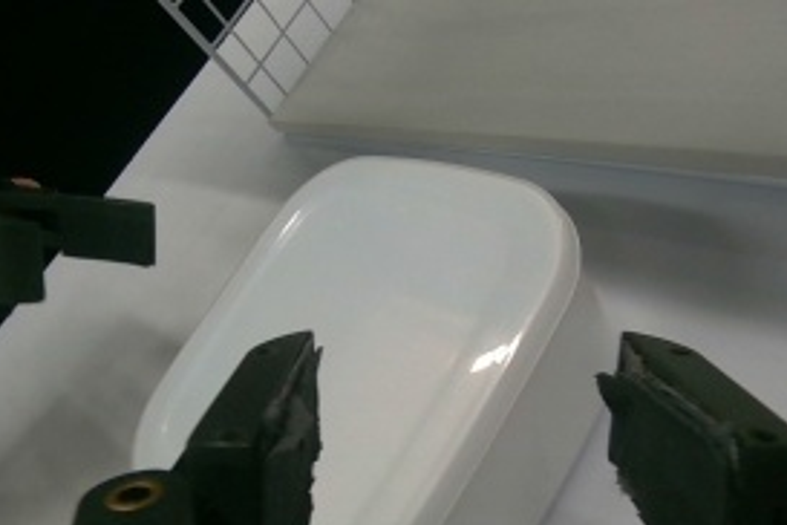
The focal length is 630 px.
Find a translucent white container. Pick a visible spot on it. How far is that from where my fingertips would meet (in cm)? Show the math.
Where the fingertips would meet: pixel (463, 382), depth ≈ 11.2 cm
Translucent white container: pixel (413, 261), depth ≈ 16.7 cm
Forward = object depth - fingertip depth = 16.7 - 11.2 = 5.5 cm
Right of the fingertips ≈ -0.9 cm
Down from the fingertips ≈ -2.9 cm
Straight-line distance = √(forward² + right² + down²) = √(5.5² + (-0.9)² + (-2.9)²) = 6.3 cm
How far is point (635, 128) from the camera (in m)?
0.215
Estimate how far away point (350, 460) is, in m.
0.147
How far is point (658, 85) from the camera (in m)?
0.218
